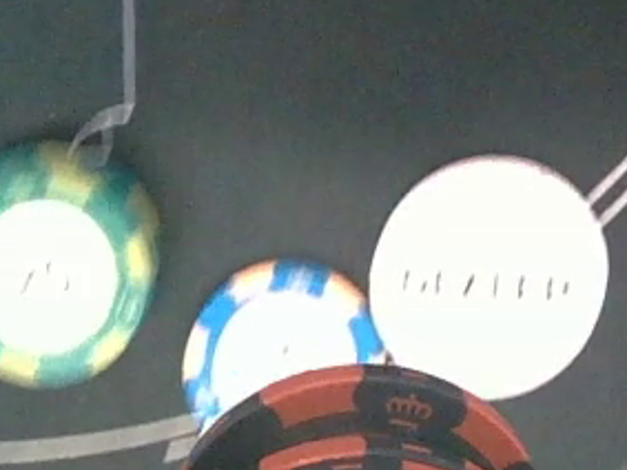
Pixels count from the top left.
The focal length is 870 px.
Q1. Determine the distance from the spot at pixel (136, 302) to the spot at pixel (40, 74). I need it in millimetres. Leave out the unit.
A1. 49

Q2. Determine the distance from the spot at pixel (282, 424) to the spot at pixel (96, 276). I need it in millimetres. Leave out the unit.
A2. 83

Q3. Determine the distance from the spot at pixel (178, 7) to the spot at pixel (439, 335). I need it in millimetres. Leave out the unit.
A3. 83

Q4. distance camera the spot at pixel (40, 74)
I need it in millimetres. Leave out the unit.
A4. 171

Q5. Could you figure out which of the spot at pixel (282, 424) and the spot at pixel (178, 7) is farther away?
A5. spot at pixel (178, 7)

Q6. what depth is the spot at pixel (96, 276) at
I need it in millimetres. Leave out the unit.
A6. 163

